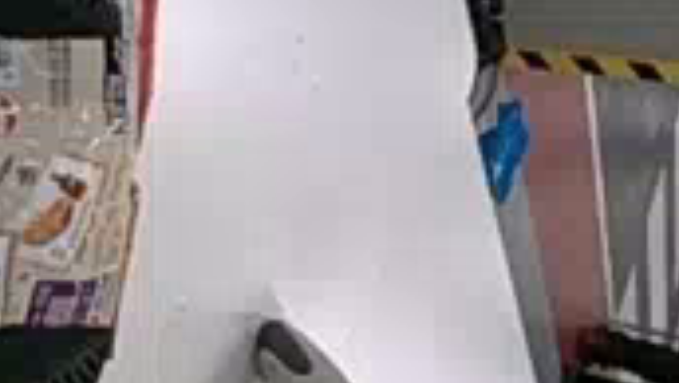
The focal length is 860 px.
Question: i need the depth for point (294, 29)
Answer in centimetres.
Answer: Along the camera's viewing axis, point (294, 29) is 51.0 centimetres out.

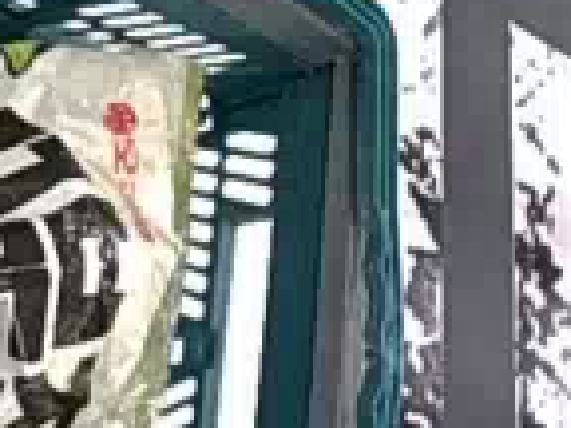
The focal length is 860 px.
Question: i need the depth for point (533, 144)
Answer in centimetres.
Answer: Along the camera's viewing axis, point (533, 144) is 246.5 centimetres out.

